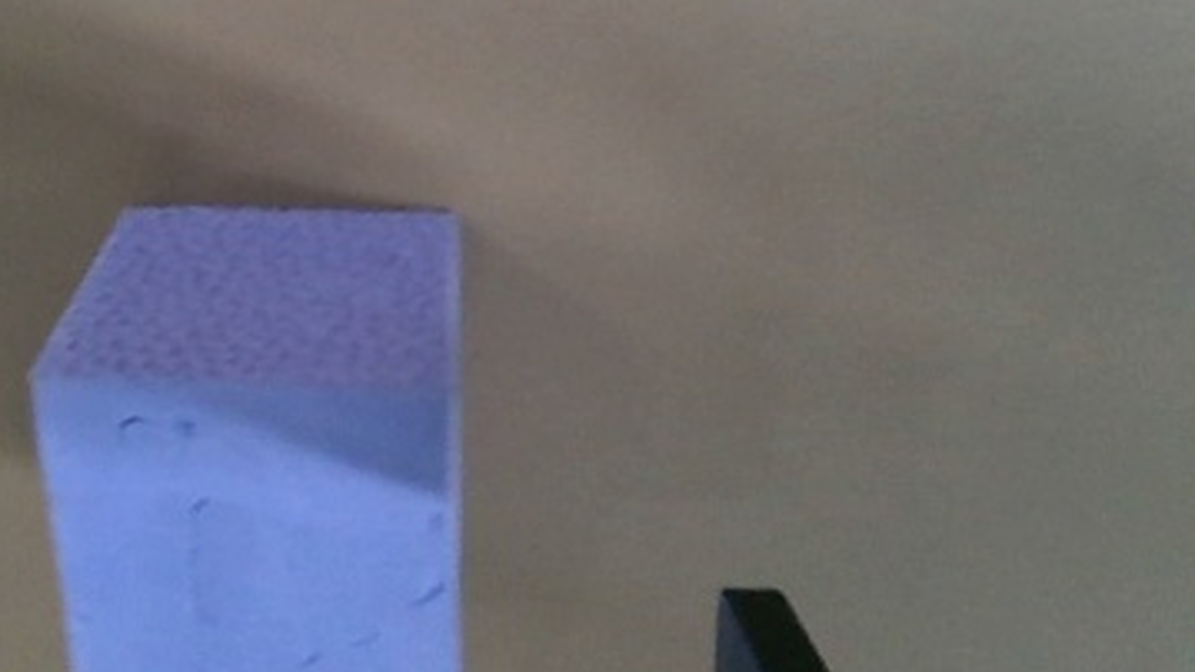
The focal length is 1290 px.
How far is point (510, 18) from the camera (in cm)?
21.0
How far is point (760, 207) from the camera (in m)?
0.226
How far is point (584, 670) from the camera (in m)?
0.284
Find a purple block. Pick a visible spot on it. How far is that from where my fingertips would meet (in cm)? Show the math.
Where the fingertips would meet: pixel (338, 651), depth: about 16.4 cm
Purple block: pixel (251, 367), depth: about 17.3 cm
Ahead = object depth - fingertip depth = 17.3 - 16.4 = 0.9 cm
Right of the fingertips: about -1.2 cm
Down from the fingertips: about -3.5 cm
Straight-line distance = sqrt(ahead^2 + right^2 + down^2) = sqrt(0.9^2 + (-1.2)^2 + (-3.5)^2) = 3.8 cm
